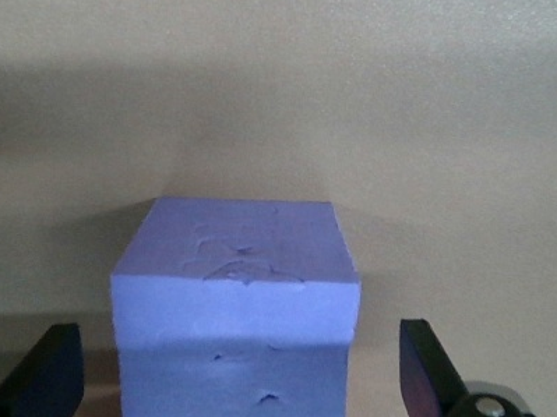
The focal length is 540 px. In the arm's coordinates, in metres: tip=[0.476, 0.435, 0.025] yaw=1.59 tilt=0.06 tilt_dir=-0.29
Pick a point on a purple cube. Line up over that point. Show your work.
Purple cube: pixel (235, 335)
Spot straight below the gripper: (241, 331)
Error right in the picture ≈ 0.001 m
Error up in the picture ≈ 0.020 m
Picture right, in the arm's axes = (cos(yaw), sin(yaw)) = (cos(1.59), sin(1.59)) = (-0.019, 1.000)
Picture up, in the arm's axes = (-sin(yaw), cos(yaw)) = (-1.000, -0.019)
Move = error right × picture right + error up × picture up = 0.001 × (-0.019, 1.000) + 0.020 × (-1.000, -0.019) = (-0.020, 0.001) m
Target = tip + move = (0.476, 0.435) + (-0.020, 0.001) = (0.456, 0.436) m
Length of the move = √((-0.020)² + 0.001²) = 0.02002 m
Lined up to begin with (within 0.02 m)? 0.02002 ≥ 0.02, so no
